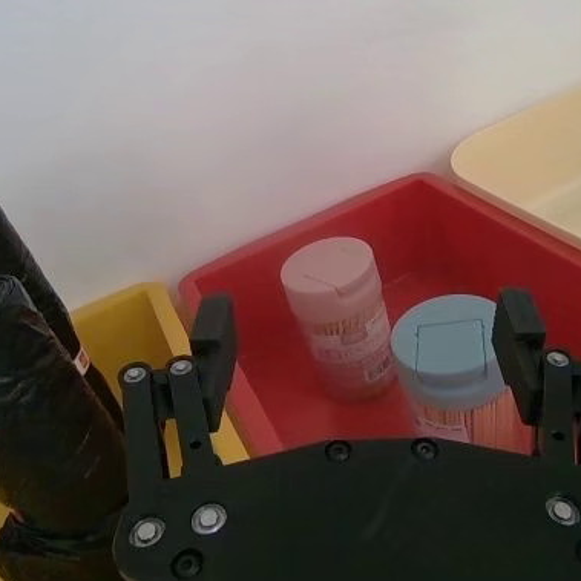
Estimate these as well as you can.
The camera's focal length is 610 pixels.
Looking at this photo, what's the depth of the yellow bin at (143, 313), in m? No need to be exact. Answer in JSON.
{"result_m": 0.36}
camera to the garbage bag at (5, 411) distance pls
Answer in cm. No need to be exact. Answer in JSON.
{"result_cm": 19}
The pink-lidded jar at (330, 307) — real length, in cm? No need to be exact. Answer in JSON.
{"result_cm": 9}
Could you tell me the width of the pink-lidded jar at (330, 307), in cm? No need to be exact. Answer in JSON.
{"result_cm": 5}
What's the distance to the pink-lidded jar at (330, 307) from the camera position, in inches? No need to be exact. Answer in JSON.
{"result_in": 12}
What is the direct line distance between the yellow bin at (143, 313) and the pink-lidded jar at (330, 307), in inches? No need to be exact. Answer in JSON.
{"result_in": 5}
